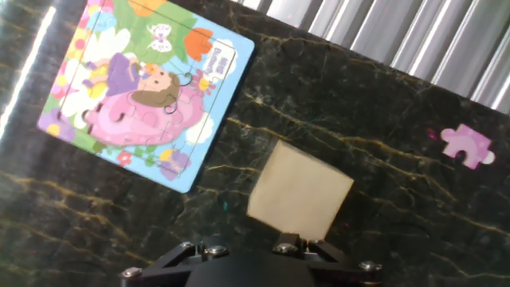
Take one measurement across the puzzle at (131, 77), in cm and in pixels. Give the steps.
Actual size ≈ 14.7 cm
Opposite edges: (68, 49), (221, 118)
Size in pixels = √((221 - 68)² + (118 - 49)²) = 168 px
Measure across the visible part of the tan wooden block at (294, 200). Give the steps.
Actual size ≈ 6.0 cm
Opposite edges: (280, 230), (316, 158)
Size in pixels = √((316 - 280)² + (230 - 158)²) = 80 px
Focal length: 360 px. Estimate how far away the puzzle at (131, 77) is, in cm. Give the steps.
Depth = focal length × actual size / size in pixels = 360 × 14.7 / 168 = 31.5 cm
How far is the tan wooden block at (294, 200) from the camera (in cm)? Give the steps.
Depth = focal length × actual size / size in pixels = 360 × 6.0 / 80 = 27.0 cm
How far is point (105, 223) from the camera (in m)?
0.333
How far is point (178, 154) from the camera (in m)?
0.325
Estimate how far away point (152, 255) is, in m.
0.334
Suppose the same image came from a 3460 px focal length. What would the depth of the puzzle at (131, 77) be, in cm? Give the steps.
Depth = focal length × actual size / size in pixels = 3460 × 14.7 / 168 = 302.8 cm
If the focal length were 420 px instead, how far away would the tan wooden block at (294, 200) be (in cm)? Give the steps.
Depth = focal length × actual size / size in pixels = 420 × 6.0 / 80 = 31.5 cm
